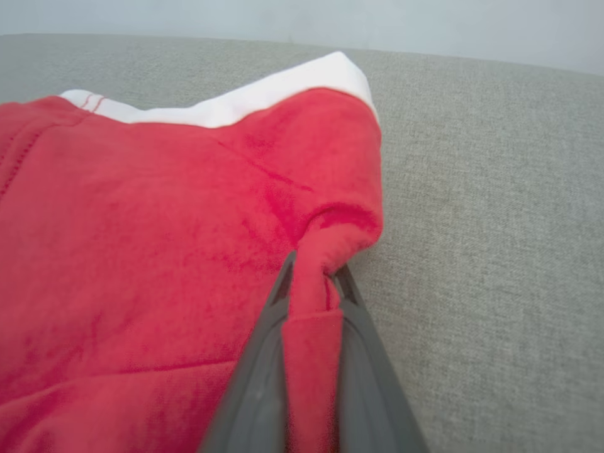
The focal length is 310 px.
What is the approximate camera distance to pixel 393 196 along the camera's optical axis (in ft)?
0.48

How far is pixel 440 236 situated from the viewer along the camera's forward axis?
0.425 ft

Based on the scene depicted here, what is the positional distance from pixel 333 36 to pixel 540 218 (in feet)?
1.19

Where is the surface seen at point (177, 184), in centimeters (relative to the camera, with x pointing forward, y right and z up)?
(15.3, -5.9, 2.0)

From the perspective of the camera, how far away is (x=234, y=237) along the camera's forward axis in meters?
0.13

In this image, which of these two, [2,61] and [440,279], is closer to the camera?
[440,279]

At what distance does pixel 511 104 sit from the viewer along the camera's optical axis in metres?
0.18

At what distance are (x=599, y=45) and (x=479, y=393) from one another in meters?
0.41

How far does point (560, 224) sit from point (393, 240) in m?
0.07

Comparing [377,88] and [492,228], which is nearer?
[492,228]

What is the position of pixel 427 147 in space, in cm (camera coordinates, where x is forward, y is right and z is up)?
(16.6, 6.8, 4.3)

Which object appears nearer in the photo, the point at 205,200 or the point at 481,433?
the point at 481,433

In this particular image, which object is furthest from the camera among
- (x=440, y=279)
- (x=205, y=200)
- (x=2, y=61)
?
(x=2, y=61)

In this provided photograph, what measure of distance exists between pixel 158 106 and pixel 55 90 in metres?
0.12

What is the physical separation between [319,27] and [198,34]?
0.585 ft

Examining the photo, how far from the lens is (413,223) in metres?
0.14

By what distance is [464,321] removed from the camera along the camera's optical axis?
10.7 centimetres

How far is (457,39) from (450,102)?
22.7cm

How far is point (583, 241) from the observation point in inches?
4.67

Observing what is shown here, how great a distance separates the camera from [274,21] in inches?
16.19

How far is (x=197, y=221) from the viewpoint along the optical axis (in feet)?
0.45

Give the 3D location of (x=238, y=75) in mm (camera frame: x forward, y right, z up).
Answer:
(248, -48, 115)

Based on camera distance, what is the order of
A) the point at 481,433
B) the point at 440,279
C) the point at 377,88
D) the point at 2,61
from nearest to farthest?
the point at 481,433 → the point at 440,279 → the point at 377,88 → the point at 2,61
